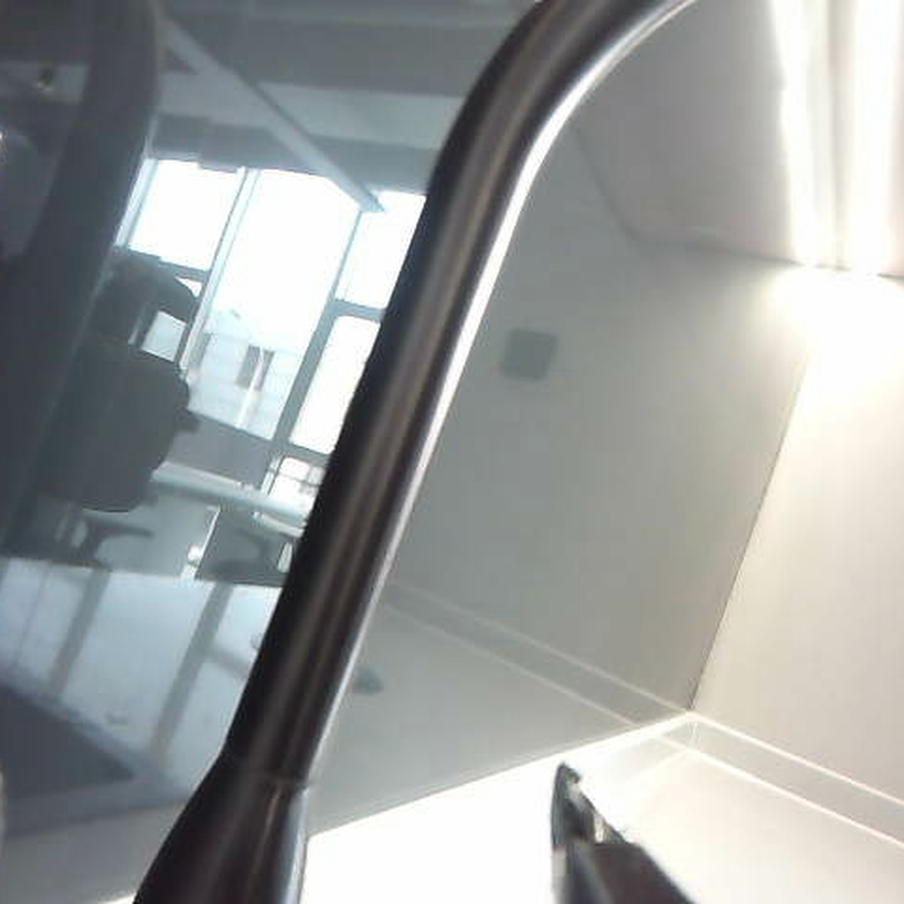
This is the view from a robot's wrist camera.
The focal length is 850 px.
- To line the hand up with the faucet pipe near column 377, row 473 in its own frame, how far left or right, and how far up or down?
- 14mm to the right and 23mm down
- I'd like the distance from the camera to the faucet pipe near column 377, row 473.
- 203mm
